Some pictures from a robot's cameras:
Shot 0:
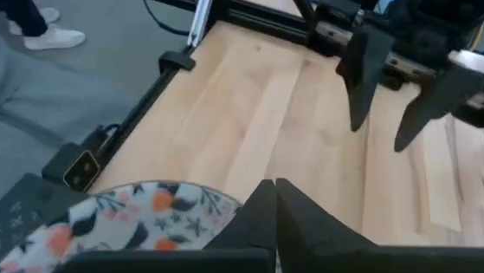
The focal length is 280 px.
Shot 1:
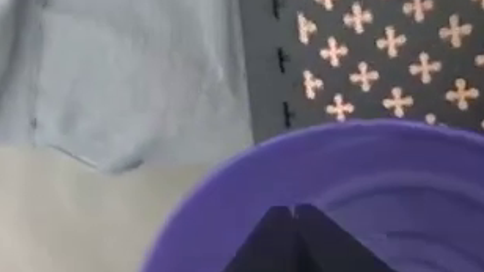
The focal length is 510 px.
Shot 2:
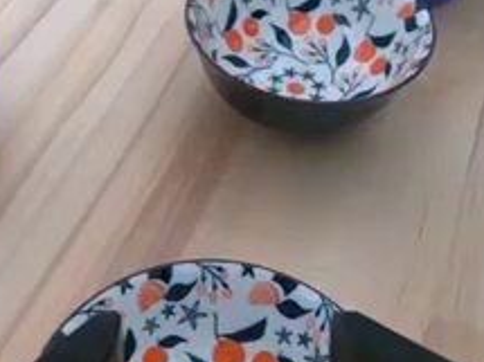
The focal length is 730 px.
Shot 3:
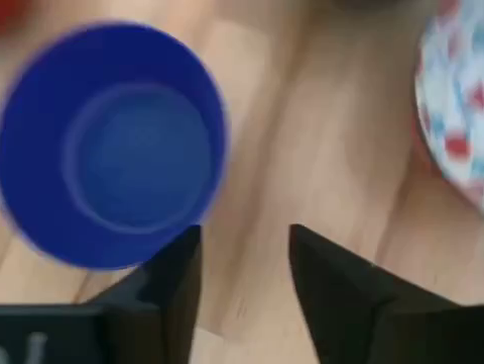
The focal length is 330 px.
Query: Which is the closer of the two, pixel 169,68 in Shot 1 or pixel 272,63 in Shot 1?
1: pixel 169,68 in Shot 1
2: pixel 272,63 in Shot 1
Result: 2
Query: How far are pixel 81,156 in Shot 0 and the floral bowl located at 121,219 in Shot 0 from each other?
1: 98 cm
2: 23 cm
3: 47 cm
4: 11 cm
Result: 2
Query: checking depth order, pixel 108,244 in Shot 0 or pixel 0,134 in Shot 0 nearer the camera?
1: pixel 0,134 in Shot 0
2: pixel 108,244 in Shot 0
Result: 2
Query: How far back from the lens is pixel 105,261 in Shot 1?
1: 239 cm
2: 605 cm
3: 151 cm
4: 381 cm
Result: 3
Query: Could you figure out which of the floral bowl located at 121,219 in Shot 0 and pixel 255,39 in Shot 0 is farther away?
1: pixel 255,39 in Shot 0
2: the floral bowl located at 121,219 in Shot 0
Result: 1
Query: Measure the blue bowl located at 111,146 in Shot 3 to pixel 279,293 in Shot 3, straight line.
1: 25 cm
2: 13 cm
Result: 2
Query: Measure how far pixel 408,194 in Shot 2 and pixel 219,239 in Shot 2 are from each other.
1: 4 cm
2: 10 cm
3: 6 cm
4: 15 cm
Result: 2
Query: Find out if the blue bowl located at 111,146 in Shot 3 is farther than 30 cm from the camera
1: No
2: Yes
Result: 1
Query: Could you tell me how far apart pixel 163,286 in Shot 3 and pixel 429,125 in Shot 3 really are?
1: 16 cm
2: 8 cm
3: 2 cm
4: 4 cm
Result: 1
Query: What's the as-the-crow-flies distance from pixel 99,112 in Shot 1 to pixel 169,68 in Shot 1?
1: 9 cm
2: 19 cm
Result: 1
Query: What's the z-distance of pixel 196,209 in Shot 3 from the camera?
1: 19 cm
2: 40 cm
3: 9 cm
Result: 1
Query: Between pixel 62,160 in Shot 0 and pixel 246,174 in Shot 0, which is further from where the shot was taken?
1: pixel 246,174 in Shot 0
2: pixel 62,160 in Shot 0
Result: 1
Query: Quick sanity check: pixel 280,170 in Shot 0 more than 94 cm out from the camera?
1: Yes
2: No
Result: 2
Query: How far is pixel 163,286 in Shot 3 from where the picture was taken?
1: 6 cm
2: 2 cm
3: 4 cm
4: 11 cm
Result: 1
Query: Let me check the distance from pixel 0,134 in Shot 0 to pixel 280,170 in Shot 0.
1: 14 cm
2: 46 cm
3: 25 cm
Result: 2
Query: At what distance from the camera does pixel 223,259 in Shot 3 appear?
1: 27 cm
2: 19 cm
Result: 2
